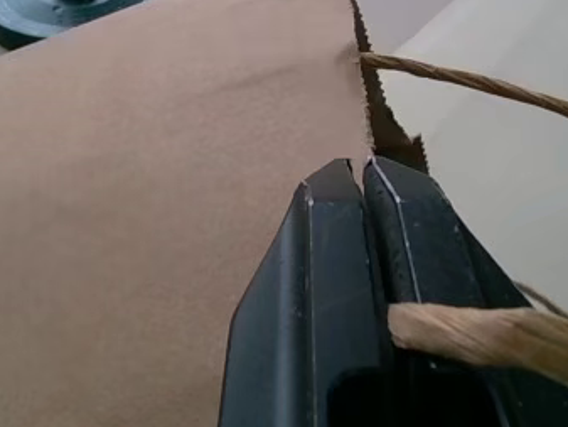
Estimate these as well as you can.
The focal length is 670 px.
Please identify which of the surface at (122, 122) and the surface at (140, 225) is nearest the camera.
the surface at (140, 225)

checking depth order, the surface at (5, 107) or the surface at (160, 112) nearer the camera?
the surface at (160, 112)

Please tell me the depth of the surface at (393, 243) as seen from the camera.
about 7.1 centimeters

Tell me: the surface at (68, 248) or the surface at (166, 382), which is nearer the camera?
the surface at (166, 382)

